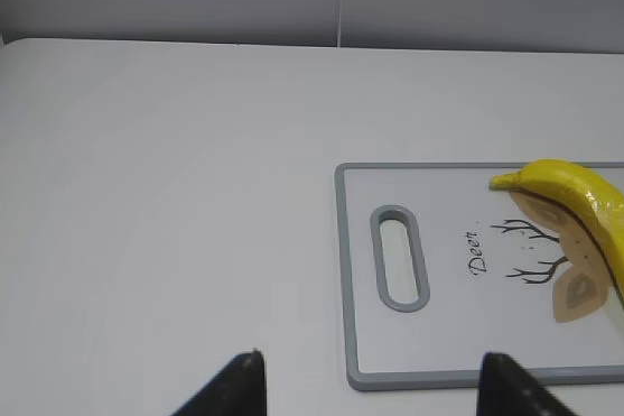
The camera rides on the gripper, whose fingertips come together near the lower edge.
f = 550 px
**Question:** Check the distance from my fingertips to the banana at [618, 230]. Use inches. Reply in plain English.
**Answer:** The separation between the fingertips and the banana at [618, 230] measures 14.9 inches.

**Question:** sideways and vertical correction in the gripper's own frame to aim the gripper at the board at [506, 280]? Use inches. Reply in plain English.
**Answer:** The alignment correction needed for the board at [506, 280] in the tool frame is 4.4 inches right and 4.1 inches down.

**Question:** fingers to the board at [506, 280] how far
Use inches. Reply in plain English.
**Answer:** Straight-line range from the fingertips to the board at [506, 280]: 13.2 inches.

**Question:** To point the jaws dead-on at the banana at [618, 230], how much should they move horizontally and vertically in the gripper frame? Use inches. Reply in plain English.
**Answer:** To center the banana at [618, 230] on the tool axis, the gripper moves 7.9 inches right and 2.7 inches down.

